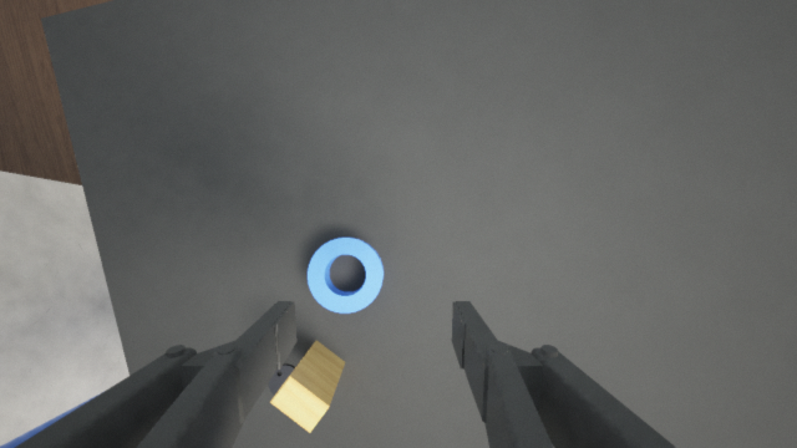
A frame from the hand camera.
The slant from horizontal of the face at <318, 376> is 90 degrees.
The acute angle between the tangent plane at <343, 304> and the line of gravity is 90 degrees.
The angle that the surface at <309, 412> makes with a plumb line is 90 degrees.
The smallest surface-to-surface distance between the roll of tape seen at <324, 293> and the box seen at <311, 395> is 0.031 m.
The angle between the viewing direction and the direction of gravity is 3 degrees.
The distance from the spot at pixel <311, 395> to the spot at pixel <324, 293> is 0.071 m.
